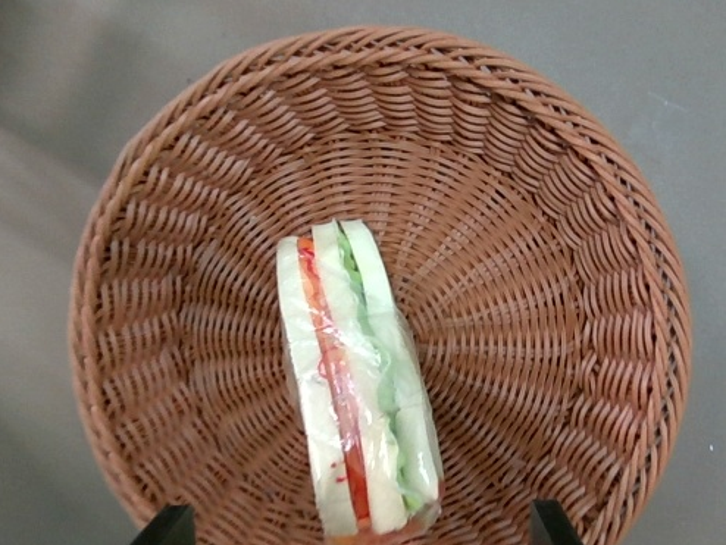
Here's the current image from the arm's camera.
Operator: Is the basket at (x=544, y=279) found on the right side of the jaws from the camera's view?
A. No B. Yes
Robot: B
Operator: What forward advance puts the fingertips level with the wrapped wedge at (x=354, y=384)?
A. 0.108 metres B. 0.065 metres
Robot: B
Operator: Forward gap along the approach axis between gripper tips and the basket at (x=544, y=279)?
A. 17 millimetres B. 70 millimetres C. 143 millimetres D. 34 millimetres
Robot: C
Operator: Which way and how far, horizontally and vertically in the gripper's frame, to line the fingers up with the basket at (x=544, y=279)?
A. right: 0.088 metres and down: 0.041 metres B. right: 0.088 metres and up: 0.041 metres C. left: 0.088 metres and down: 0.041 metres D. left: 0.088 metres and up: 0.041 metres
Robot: B
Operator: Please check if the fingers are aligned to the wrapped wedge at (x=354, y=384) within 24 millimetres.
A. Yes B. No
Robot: A
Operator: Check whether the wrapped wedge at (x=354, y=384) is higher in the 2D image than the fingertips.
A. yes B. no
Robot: A
